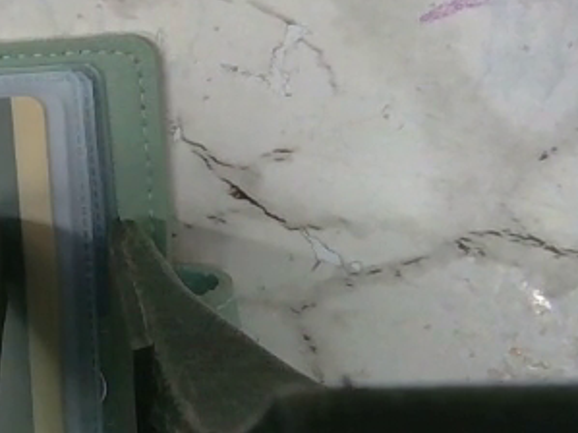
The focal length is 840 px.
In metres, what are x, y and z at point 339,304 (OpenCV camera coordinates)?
(0.008, 0.015, 0.153)

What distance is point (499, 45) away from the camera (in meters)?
0.138

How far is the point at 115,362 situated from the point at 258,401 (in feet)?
0.265

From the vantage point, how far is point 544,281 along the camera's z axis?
14.9 centimetres

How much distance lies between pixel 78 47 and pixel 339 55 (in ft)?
0.146

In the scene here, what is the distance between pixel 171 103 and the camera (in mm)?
144

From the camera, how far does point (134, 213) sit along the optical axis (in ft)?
0.491

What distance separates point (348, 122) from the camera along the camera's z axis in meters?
0.143

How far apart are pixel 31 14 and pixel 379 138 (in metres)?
0.063

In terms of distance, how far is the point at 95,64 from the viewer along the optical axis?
0.143m

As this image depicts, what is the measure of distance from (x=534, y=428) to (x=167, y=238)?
0.120 metres

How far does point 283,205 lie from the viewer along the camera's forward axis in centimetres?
14.9

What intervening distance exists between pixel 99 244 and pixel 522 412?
0.388 feet

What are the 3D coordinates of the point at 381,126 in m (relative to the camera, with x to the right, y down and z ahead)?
(0.014, -0.015, 0.143)

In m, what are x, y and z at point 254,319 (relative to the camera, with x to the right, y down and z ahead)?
(-0.007, 0.018, 0.156)

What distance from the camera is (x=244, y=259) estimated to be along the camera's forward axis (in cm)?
15.2

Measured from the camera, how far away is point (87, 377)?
151 millimetres
